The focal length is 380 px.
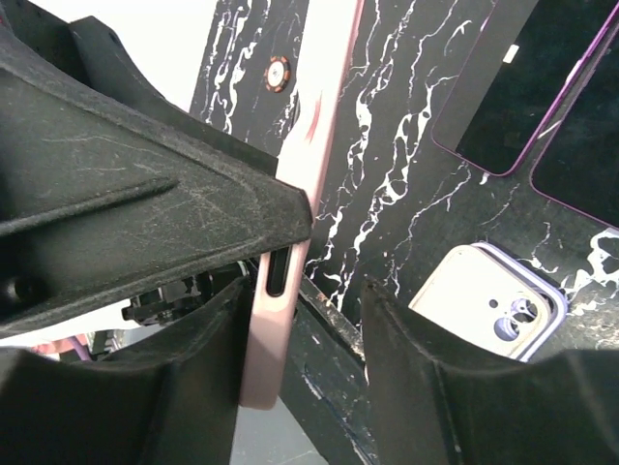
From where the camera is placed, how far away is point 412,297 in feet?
1.05

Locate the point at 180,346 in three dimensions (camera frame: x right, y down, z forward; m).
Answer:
(-0.028, 0.024, 0.083)

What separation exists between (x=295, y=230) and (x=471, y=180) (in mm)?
224

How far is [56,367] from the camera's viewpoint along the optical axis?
0.131ft

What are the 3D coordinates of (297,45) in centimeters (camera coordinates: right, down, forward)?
(-1.4, -20.6, 40.7)

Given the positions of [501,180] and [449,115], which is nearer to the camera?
[501,180]

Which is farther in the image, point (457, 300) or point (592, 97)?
point (457, 300)

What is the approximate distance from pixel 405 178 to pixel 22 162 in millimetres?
277

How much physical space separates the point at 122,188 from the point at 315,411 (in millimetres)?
379

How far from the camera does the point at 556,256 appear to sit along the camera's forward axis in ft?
0.80

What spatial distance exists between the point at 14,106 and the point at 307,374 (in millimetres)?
385

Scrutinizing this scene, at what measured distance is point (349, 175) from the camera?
36.3cm

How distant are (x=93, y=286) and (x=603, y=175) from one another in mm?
264

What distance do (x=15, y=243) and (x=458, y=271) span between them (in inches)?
10.04

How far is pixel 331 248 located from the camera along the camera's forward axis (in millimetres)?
384

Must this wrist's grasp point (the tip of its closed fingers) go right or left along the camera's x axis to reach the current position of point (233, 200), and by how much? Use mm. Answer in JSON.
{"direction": "left", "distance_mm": 17}

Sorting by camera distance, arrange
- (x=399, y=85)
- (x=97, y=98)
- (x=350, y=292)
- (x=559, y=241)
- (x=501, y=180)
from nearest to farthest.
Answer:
(x=97, y=98) < (x=559, y=241) < (x=501, y=180) < (x=399, y=85) < (x=350, y=292)

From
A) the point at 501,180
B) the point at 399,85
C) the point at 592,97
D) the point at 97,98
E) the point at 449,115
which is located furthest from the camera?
the point at 399,85

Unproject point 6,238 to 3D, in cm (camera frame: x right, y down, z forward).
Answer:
(-7.5, 0.1, 9.2)

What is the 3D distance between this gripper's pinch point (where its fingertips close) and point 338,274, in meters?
0.23

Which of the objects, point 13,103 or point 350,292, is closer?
point 13,103

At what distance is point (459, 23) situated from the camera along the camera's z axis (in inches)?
11.07

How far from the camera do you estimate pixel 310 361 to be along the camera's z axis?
416mm

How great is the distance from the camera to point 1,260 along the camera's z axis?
0.09 m

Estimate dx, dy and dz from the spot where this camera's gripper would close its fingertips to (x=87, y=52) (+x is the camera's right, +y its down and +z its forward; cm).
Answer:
(-9.2, -9.7, 0.9)

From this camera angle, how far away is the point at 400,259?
0.33m

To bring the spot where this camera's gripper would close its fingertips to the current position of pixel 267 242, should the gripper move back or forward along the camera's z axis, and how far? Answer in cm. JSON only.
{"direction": "back", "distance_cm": 5.2}
